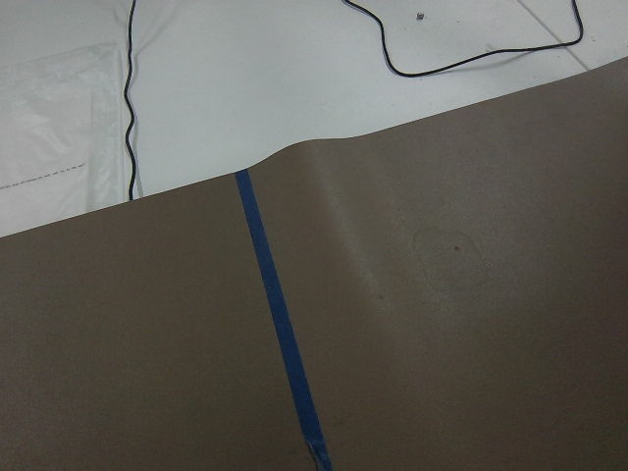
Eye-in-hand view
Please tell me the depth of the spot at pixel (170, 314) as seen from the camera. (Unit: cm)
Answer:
28.9
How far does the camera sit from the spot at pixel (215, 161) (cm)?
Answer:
50.0
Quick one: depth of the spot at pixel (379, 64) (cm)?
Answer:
56.4
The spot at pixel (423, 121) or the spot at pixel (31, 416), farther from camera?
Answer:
spot at pixel (423, 121)
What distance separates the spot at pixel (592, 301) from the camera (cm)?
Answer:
26.8
